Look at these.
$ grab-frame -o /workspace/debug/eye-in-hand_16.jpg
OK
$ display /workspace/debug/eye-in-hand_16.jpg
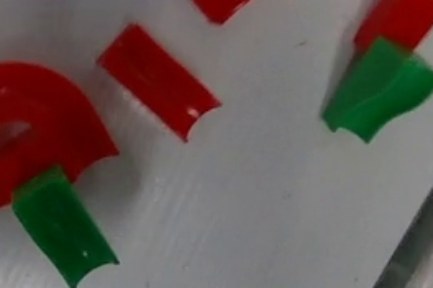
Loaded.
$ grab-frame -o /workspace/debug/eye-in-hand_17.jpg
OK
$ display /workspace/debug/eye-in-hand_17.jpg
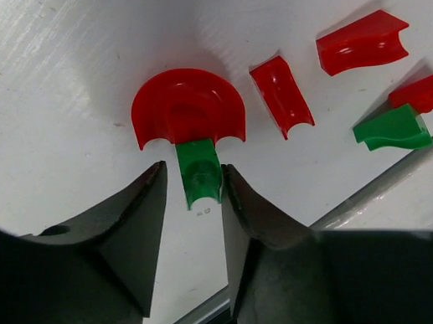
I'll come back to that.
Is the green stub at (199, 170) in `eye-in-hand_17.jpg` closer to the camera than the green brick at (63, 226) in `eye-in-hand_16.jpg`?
Yes.
